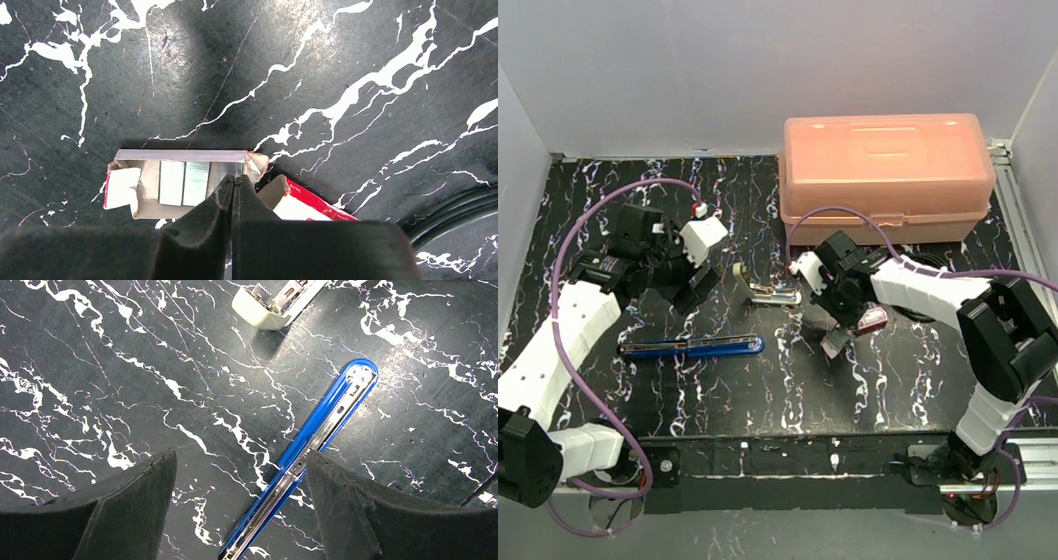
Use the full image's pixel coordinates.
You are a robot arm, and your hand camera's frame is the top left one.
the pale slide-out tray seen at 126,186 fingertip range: 5.8 cm
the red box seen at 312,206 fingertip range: 4.5 cm
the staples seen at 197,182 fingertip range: 2.3 cm
